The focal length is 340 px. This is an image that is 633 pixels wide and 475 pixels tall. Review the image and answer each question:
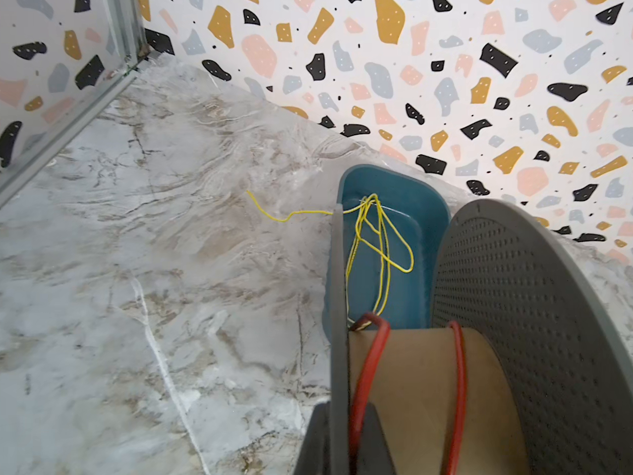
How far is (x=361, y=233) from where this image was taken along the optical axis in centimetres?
47.9

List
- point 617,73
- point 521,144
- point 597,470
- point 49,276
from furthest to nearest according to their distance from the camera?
1. point 521,144
2. point 617,73
3. point 49,276
4. point 597,470

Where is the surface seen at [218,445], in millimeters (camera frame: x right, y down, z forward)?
(-89, 181, 330)

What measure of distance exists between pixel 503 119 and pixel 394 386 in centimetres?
51.2

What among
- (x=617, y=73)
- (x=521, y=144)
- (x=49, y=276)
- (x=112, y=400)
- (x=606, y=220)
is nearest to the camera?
(x=112, y=400)

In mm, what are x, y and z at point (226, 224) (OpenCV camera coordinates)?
(-111, -15, 444)

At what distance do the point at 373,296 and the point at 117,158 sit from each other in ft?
1.19

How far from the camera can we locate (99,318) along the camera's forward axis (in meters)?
0.36

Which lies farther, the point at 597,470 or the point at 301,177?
the point at 301,177

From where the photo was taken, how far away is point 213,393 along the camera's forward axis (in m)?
0.35

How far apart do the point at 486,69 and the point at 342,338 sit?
0.50m

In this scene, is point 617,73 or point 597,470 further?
point 617,73

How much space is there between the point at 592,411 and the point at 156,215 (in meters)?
0.44

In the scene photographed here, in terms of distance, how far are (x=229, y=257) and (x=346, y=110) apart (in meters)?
0.31

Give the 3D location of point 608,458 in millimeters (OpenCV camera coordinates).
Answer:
(69, 48, 73)

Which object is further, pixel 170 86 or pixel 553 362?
pixel 170 86

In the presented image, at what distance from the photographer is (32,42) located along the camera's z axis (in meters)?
0.44

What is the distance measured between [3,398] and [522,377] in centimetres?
40.1

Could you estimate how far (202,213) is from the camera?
0.44 metres

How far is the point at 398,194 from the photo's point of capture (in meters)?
0.49

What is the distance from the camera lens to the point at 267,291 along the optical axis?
41.5cm

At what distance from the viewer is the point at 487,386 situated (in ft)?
0.39

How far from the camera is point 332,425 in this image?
73mm
